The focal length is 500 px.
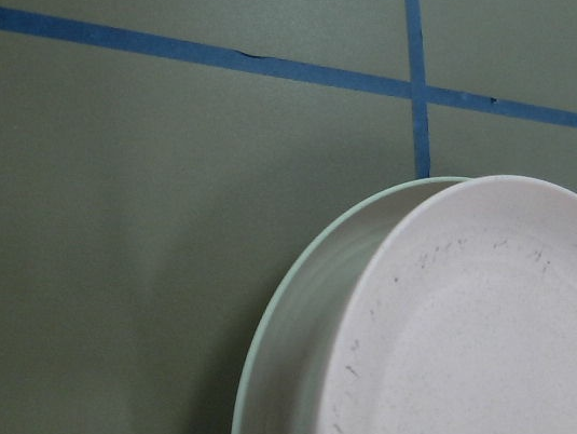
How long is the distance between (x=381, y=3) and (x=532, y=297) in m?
0.167

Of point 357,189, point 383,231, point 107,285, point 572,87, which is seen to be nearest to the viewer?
point 107,285

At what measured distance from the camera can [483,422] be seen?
0.215 metres

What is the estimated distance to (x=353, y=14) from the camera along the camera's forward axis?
0.259m

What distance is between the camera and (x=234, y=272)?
0.215 meters

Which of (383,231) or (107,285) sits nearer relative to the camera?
(107,285)

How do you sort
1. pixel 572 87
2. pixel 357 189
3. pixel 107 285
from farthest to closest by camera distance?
pixel 572 87 → pixel 357 189 → pixel 107 285

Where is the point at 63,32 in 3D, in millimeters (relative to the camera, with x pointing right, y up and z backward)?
(-93, 76, -202)

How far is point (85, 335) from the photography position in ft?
0.622

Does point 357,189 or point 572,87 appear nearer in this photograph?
point 357,189

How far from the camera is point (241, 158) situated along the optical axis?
22.4cm

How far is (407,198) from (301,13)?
0.106 metres

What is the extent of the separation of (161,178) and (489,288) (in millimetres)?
151

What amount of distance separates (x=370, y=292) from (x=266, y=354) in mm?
46

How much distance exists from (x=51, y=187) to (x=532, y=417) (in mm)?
226

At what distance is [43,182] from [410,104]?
0.181 m

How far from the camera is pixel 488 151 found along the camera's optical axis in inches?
11.06

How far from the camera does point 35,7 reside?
0.653 feet

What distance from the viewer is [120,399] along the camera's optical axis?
191mm

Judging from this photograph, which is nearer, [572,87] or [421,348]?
[421,348]

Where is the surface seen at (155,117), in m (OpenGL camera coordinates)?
(-0.057, 0.043, -0.212)

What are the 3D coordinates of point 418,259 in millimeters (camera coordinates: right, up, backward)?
(53, -17, -205)

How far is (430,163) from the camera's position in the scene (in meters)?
0.265
